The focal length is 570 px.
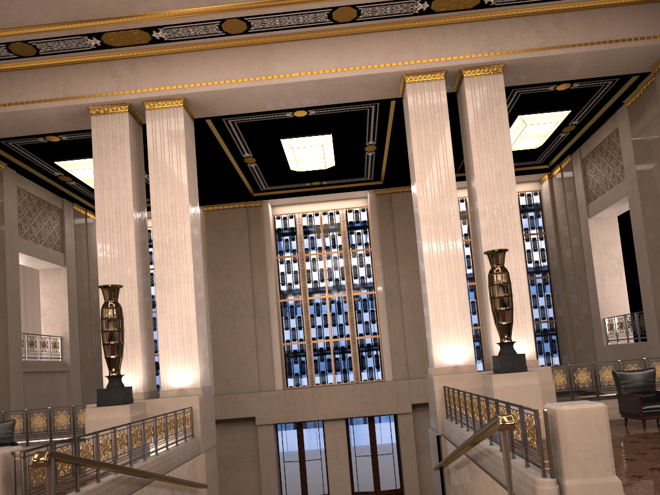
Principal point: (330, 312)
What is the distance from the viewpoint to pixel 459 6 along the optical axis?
979 centimetres

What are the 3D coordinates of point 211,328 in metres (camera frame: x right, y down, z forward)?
(-3.51, 0.46, 16.74)

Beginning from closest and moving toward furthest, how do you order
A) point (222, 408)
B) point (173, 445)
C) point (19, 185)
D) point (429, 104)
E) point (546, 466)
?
point (546, 466) < point (173, 445) < point (429, 104) < point (19, 185) < point (222, 408)

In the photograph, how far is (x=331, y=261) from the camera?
1743cm

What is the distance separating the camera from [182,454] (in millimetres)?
8538

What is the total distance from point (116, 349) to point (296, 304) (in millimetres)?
9039

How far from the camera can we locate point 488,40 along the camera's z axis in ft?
32.9

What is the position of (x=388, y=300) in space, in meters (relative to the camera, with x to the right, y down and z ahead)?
(1.73, -0.35, 16.61)

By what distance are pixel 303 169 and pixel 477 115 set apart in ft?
18.2

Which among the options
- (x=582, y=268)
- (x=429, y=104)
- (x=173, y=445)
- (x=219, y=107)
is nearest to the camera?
(x=173, y=445)

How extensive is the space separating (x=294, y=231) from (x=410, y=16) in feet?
27.7

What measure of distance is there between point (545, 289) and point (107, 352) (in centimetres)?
1304

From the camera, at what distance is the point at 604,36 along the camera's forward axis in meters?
9.93

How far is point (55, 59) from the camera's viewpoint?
10.3 meters

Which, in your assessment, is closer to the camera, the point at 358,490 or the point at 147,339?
the point at 147,339

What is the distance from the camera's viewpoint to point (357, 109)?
11.8 metres

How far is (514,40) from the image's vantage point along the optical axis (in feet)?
32.8

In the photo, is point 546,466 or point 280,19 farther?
point 280,19

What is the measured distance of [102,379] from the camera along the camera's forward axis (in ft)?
54.3

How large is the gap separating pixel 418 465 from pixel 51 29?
13.6m

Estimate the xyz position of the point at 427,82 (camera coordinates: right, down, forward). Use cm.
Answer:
(175, -412, 1018)

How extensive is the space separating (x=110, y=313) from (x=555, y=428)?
261 inches

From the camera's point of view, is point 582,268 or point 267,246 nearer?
point 582,268
